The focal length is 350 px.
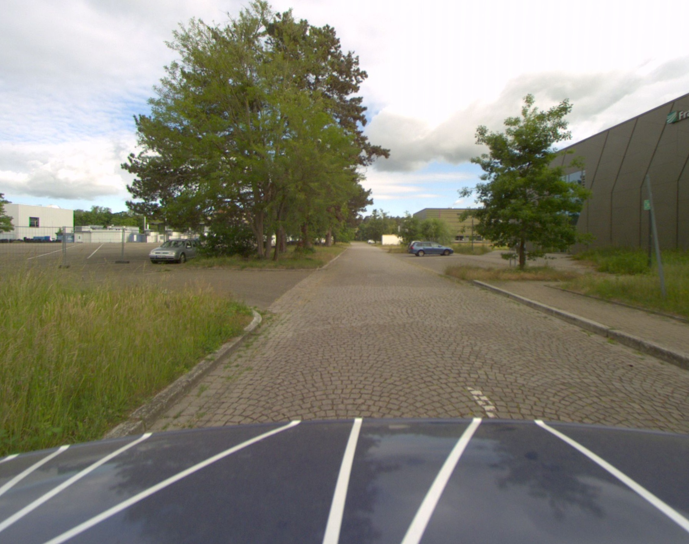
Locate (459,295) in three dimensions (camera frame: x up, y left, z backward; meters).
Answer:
(-0.69, -3.43, -10.48)

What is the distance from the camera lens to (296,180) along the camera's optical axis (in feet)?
50.4

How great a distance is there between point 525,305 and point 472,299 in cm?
153

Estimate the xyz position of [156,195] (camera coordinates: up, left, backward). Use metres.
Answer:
(5.14, 12.51, -23.60)

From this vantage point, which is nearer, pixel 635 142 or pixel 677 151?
pixel 677 151

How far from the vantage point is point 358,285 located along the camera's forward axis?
12500mm

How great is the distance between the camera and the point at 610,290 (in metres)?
8.70

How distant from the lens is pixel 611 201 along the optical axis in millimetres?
25592

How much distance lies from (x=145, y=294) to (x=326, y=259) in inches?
742

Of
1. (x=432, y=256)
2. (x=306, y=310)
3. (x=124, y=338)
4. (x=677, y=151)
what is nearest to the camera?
(x=124, y=338)

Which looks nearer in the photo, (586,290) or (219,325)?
(219,325)

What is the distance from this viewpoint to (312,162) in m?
17.6

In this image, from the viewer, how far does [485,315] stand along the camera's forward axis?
7874 mm

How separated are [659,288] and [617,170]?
23.0 metres

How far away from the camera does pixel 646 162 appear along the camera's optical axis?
2207cm

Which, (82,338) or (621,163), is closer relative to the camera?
(82,338)

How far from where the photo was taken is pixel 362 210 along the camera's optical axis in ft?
197

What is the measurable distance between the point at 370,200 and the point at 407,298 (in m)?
50.6

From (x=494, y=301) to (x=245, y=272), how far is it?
1196 cm

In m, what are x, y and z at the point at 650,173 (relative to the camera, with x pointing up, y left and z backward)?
(6.48, -20.19, -21.91)

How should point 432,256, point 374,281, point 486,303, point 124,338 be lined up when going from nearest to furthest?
point 124,338, point 486,303, point 374,281, point 432,256

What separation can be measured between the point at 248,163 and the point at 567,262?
20.8 m

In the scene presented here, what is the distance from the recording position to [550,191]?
1332 centimetres
